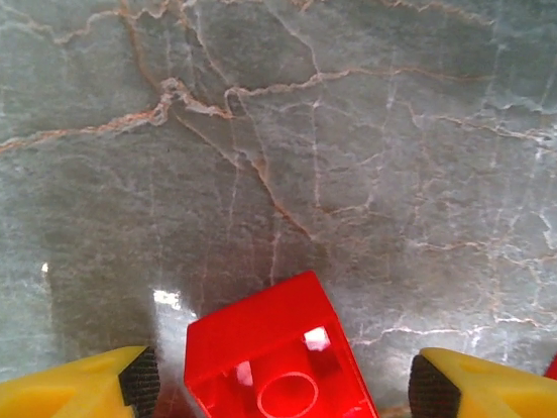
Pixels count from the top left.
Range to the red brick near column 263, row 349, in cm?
7.6 centimetres
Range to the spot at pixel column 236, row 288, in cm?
9.4 centimetres
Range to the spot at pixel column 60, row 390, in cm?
6.9 centimetres
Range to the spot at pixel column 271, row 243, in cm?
9.2 centimetres
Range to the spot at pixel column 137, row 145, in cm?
8.0 centimetres
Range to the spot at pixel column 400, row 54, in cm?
8.3 centimetres
